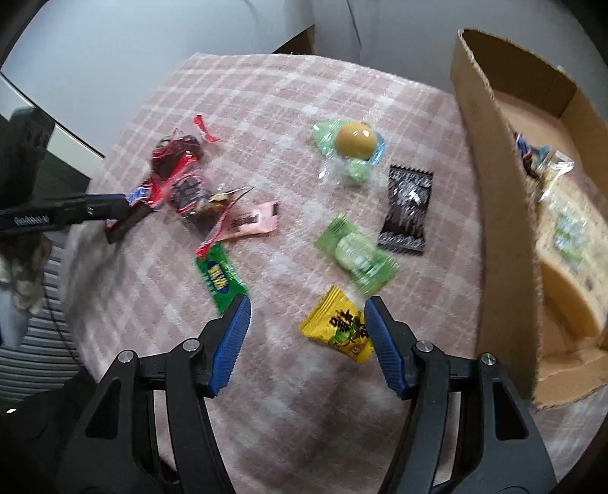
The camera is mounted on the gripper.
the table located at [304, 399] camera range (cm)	11.2
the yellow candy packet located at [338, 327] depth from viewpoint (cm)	11.5
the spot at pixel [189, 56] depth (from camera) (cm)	28.7
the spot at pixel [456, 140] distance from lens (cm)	13.7
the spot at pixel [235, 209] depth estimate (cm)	15.5
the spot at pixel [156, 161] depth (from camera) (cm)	16.2
